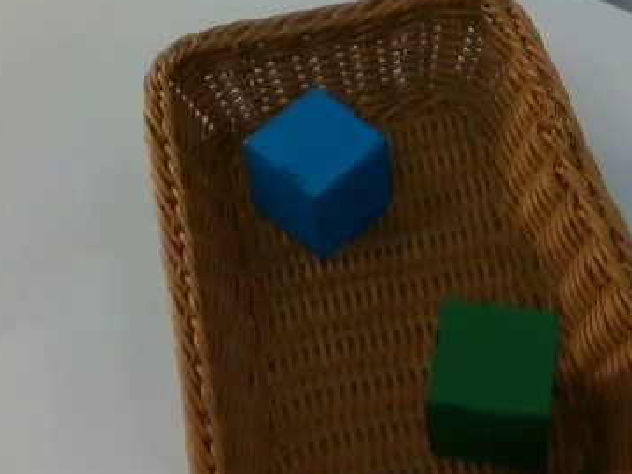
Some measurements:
Would the basket at (x=303, y=355) overhang the gripper less than the green cube at (x=495, y=353) does?
(A) no
(B) yes
Answer: (A) no
In which direction, left or right, would the green cube at (x=495, y=353) travel across the frame if it were brought toward the middle?
(A) right
(B) left
Answer: (B) left
If a short strip of tape had to go all the way around its width, which is it more likely to reach around, the basket at (x=303, y=355) or the blue cube at (x=319, y=178)?
(A) the basket
(B) the blue cube
Answer: (B) the blue cube
To set a sponge in the opposite half of the image from the green cube at (x=495, y=353), should the robot put it in the right or left half?
(A) left
(B) right
Answer: (A) left
